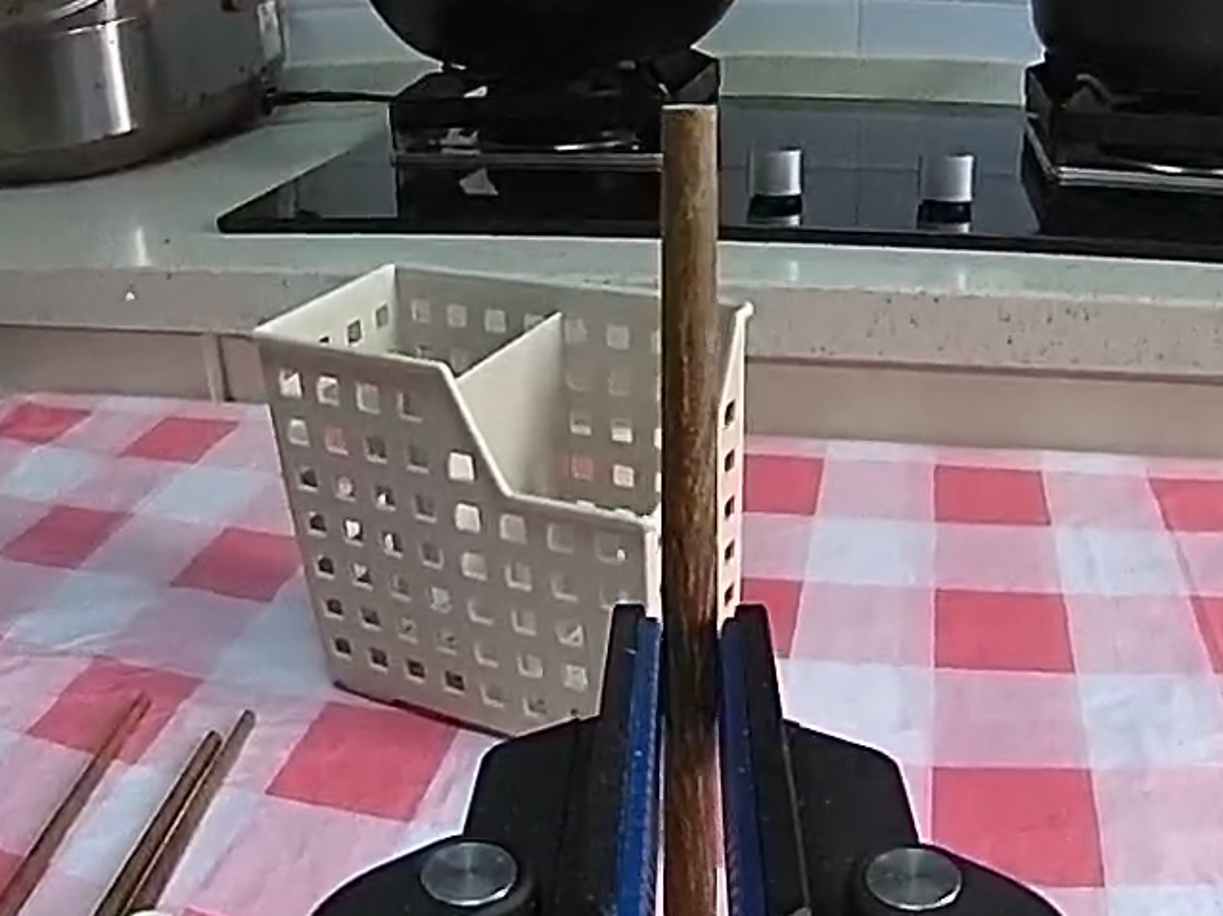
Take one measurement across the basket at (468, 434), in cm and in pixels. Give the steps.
Real size ~ 16.3 cm
Edge pixels: (456, 274), (456, 719)
Size in the image = 719 - 274 = 445 px
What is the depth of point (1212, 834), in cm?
34.1
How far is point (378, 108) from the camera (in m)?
1.12
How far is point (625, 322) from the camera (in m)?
0.41
